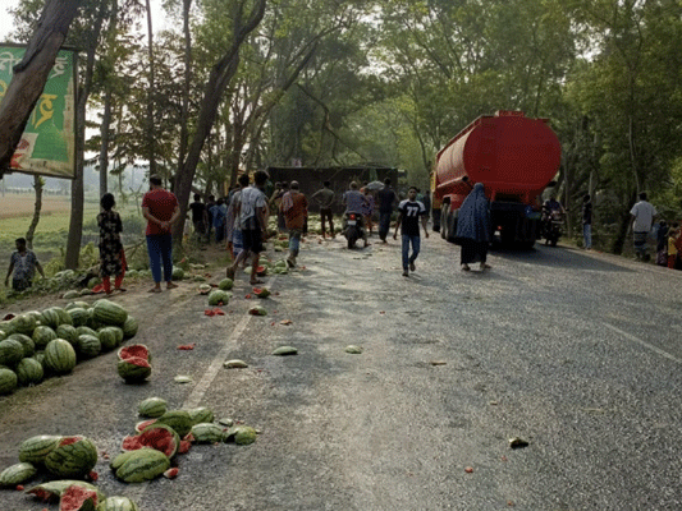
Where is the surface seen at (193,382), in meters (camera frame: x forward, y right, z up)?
(6.80, -1.34, -1.16)

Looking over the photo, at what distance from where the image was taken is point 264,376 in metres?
7.03

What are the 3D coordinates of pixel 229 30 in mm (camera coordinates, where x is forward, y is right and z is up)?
(29636, -4410, 8940)

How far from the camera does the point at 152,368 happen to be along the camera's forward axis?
7392 mm

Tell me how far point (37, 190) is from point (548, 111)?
2801 cm

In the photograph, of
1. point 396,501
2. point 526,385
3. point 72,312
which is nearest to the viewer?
point 396,501

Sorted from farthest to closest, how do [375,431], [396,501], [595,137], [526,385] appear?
[595,137], [526,385], [375,431], [396,501]

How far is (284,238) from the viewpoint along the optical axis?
25.7 metres

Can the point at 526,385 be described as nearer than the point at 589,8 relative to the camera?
Yes

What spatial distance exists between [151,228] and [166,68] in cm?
1861

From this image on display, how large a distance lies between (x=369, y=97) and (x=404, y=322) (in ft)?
152

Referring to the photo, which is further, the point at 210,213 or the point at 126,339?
the point at 210,213

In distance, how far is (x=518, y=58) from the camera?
40.9m

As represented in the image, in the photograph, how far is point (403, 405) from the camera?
20.2 feet

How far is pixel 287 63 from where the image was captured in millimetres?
39130

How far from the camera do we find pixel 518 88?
4252 centimetres

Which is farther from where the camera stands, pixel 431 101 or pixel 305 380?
pixel 431 101

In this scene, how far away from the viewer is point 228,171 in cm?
3187

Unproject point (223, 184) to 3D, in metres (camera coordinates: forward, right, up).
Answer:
(34.50, -5.43, 3.27)

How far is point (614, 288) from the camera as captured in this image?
14315 millimetres

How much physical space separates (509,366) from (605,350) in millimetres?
1519

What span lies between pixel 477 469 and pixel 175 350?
14.2 ft

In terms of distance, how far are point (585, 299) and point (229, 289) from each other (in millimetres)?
5902
